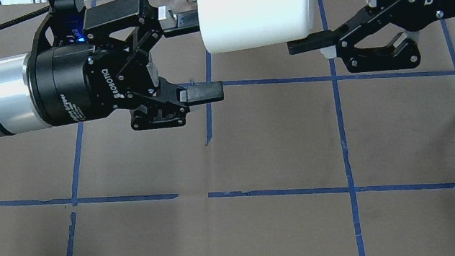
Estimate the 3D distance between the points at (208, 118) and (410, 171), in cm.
37.2
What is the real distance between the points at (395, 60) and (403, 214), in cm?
49.1
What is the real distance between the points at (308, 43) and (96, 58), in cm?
18.9
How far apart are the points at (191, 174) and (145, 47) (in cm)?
46.4
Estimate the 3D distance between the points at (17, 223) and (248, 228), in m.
0.40
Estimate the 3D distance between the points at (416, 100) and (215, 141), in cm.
38.5
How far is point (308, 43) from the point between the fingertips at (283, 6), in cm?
3.6
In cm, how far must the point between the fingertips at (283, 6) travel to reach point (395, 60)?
10.3
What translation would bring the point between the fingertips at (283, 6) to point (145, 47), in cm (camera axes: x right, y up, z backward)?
-11.6, -2.1, -4.0
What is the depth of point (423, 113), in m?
0.93
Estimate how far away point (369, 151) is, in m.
0.90
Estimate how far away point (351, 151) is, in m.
0.90
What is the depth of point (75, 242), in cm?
86.3
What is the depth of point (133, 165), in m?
0.92
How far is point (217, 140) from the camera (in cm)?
93.1
